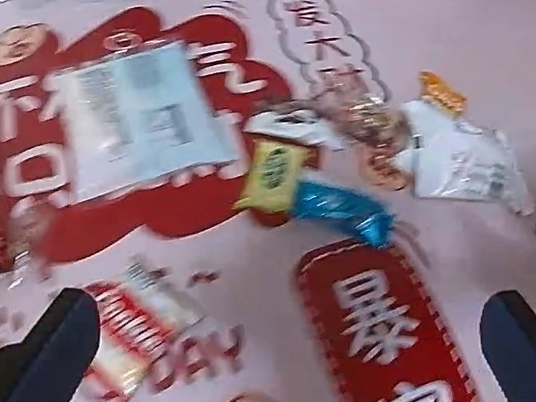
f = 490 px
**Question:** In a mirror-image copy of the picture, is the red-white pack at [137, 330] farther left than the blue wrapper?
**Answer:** no

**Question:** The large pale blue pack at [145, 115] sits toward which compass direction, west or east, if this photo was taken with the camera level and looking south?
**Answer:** east

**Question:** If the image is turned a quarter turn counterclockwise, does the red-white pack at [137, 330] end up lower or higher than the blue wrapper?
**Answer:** lower

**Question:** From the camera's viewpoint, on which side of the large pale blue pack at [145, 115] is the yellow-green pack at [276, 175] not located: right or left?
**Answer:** left

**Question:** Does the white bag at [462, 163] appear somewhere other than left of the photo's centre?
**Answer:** yes

